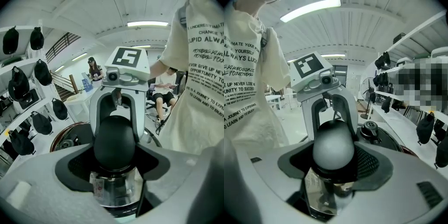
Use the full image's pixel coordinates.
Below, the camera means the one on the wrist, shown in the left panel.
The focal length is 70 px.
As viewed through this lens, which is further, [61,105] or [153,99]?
[153,99]

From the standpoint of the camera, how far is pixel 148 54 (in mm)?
3978

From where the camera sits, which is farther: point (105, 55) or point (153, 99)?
point (105, 55)

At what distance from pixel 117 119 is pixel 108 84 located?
0.253 ft

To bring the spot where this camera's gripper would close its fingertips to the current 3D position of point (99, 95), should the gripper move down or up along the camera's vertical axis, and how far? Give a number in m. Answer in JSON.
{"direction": "up", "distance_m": 0.085}

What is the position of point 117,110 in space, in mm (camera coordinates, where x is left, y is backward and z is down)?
(-183, -2057, -48)

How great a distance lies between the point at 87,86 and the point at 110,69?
1511 mm

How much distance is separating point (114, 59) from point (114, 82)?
50 millimetres

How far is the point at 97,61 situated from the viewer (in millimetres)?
3403

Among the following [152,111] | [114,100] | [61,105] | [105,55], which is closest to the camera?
[114,100]

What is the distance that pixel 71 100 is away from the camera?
4.084 feet

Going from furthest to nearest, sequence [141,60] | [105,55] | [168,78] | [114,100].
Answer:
1. [105,55]
2. [168,78]
3. [114,100]
4. [141,60]

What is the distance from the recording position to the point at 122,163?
7.8cm

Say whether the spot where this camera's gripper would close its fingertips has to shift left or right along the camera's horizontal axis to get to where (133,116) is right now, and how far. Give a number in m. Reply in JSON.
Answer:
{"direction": "right", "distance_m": 0.025}

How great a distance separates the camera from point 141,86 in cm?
12.1

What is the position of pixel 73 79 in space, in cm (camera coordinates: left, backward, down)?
(225.2, -327.5, -183.3)

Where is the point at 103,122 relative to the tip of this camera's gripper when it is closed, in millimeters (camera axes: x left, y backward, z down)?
(28, -12, -33)

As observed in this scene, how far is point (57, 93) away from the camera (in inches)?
23.75

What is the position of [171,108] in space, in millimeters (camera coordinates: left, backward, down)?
(-1144, -1004, -69)

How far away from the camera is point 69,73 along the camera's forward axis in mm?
3990

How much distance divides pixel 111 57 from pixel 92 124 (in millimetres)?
143

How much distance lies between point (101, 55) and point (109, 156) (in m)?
4.66

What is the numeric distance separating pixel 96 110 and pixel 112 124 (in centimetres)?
4.1

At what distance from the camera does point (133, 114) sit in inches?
4.31

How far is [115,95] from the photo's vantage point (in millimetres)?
154

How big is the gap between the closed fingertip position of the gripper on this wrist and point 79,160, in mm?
68

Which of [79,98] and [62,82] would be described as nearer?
[79,98]
